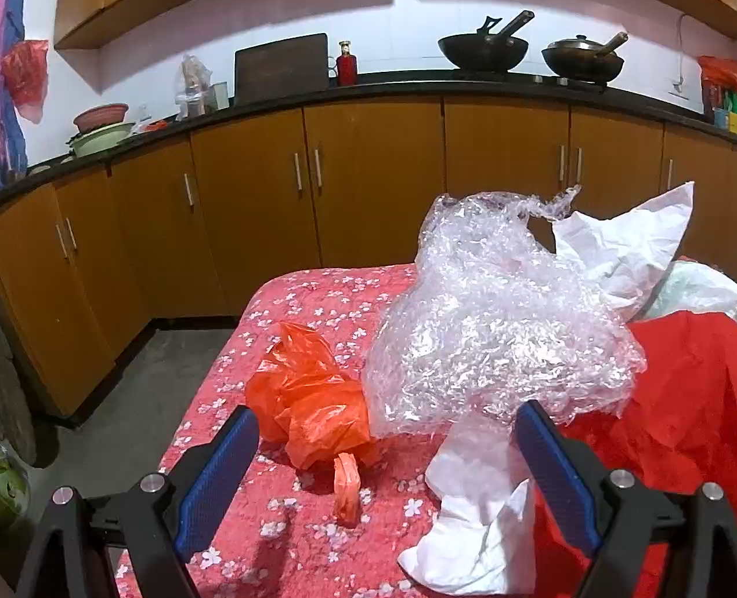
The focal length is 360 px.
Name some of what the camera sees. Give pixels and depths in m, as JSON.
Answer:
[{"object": "orange scrap", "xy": [346, 484], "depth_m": 0.137}, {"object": "orange plastic bag", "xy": [308, 397], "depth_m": 0.158}]

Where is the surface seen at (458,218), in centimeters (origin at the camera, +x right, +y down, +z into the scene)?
(5.5, -5.0, 21.2)

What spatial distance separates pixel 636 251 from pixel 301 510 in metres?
0.239

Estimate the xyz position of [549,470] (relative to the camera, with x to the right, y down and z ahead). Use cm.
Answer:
(4.8, 4.6, 7.8)

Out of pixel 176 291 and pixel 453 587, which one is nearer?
pixel 453 587

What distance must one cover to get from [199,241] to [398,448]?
1124mm

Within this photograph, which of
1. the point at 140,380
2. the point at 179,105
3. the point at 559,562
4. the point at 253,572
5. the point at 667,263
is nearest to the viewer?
the point at 559,562

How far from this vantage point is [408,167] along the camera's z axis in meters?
0.944

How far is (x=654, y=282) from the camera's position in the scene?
0.527ft

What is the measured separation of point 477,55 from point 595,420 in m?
1.203

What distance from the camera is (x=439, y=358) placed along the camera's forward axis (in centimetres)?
13.6

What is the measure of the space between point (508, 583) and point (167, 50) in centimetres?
205.5

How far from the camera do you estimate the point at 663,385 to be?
109mm

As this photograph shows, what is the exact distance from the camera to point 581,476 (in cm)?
6.5

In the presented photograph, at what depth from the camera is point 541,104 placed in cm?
80.9

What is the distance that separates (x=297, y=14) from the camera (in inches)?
45.87

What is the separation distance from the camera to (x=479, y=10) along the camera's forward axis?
1092mm

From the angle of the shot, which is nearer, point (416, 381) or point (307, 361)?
point (416, 381)
